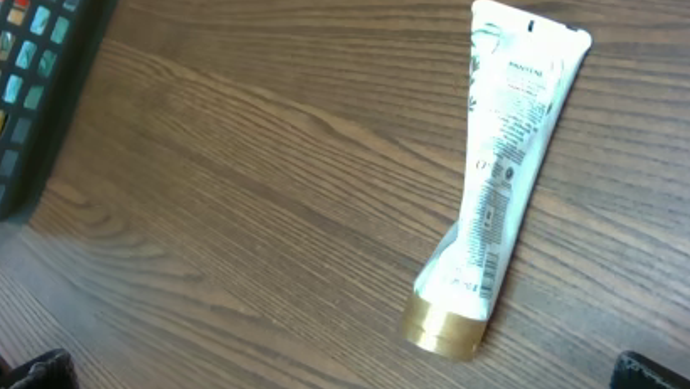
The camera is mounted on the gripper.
depth reading for the surface at 514,226 (cm) = 32
the surface at 266,61 z-depth (cm) = 47
closer one (the surface at 202,135, the surface at 345,78) = surface at 345,78
camera proximity the surface at 663,381 vs the surface at 539,238 = surface at 663,381
depth at the surface at 258,58 (cm) = 47
real distance the surface at 202,135 to the surface at 266,61 (cm) = 9
